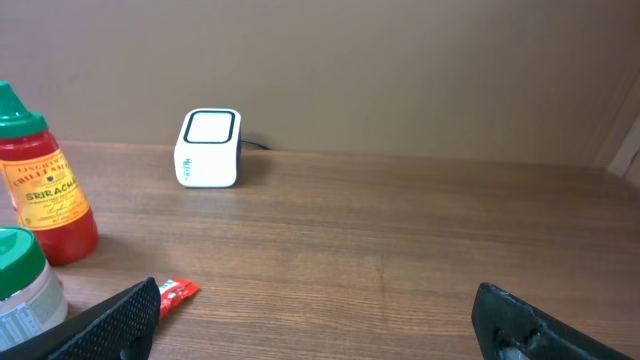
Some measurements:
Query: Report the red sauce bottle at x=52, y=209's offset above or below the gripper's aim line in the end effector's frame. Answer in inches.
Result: The up/down offset of the red sauce bottle at x=52, y=209 from the tool axis, in the tool frame, is 3.3 inches down.
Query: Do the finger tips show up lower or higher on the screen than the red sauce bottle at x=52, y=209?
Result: The finger tips are lower in the photo.
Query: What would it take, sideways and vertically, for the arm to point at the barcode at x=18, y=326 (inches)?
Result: Roughly 8.7 inches to the left and 5.0 inches down.
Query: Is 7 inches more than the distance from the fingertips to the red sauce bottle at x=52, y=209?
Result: No
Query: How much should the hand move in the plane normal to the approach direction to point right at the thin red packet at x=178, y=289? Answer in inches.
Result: The alignment correction needed for the thin red packet at x=178, y=289 in the end effector's frame is 5.2 inches to the left and 5.9 inches down.
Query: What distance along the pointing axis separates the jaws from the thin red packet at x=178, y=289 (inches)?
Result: 6.4 inches more.
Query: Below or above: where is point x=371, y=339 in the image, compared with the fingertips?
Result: In the image, point x=371, y=339 is below the fingertips.
